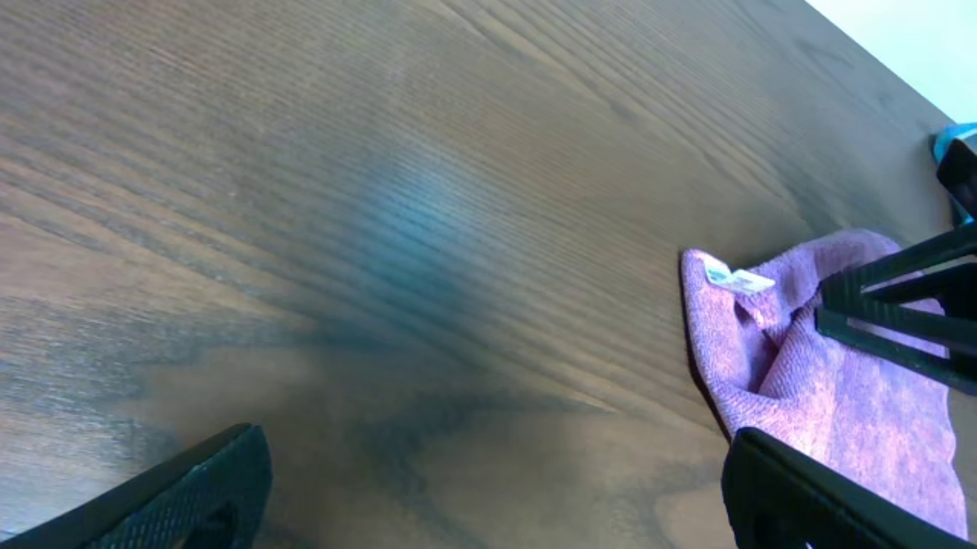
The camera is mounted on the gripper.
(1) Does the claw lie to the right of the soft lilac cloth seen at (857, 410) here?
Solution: No
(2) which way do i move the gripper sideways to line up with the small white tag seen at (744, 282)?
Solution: Right
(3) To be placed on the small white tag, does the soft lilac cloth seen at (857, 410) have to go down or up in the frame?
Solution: Up
